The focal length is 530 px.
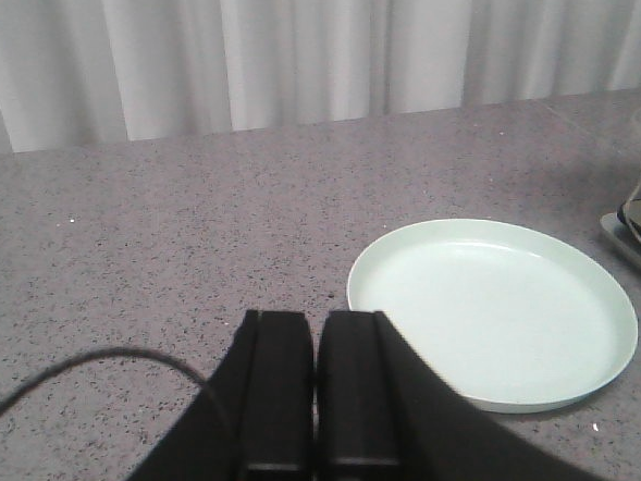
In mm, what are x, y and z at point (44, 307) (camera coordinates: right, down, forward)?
(-203, 49, 396)

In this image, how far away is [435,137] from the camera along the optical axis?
0.648 metres

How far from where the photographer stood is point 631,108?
2.378ft

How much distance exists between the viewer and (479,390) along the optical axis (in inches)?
12.61

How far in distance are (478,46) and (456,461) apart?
28.29 inches

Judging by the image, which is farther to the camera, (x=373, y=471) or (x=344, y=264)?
(x=344, y=264)

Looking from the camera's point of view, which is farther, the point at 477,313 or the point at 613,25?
the point at 613,25

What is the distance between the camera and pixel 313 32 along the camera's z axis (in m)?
0.649

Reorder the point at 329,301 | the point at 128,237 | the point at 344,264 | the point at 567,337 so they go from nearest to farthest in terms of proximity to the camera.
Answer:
the point at 567,337 < the point at 329,301 < the point at 344,264 < the point at 128,237

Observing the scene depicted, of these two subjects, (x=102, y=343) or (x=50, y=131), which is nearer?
(x=102, y=343)

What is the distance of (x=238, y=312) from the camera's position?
15.24 inches

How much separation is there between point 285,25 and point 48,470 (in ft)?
1.720

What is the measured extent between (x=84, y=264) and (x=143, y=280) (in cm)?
5.8

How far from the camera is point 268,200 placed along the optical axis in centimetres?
52.5

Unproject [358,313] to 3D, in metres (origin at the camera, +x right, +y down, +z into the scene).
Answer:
(0.008, 0.015, 0.111)

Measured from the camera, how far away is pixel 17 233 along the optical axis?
0.484m

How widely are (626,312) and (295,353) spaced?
12.89 inches

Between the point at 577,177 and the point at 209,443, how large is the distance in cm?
58.1

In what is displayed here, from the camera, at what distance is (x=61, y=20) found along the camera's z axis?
58.9 centimetres

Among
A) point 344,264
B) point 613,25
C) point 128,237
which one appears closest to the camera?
point 344,264

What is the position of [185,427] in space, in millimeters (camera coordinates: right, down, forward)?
(-19, 26, 75)

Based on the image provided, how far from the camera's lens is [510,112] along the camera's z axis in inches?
28.21

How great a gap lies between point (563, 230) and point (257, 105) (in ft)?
1.261
